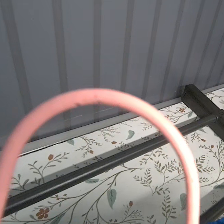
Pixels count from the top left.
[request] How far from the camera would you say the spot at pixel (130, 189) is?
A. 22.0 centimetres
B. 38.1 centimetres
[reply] B. 38.1 centimetres
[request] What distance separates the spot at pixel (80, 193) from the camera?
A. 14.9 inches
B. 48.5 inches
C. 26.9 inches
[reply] A. 14.9 inches
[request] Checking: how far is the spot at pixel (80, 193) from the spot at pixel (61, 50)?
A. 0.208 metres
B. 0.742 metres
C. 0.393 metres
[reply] A. 0.208 metres
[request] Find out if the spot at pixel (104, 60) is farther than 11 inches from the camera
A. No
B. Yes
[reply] B. Yes
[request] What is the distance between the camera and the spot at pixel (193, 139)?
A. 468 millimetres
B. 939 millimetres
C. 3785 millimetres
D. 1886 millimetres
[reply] A. 468 millimetres
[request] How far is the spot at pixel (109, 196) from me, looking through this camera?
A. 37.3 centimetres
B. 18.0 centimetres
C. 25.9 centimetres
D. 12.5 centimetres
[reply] A. 37.3 centimetres
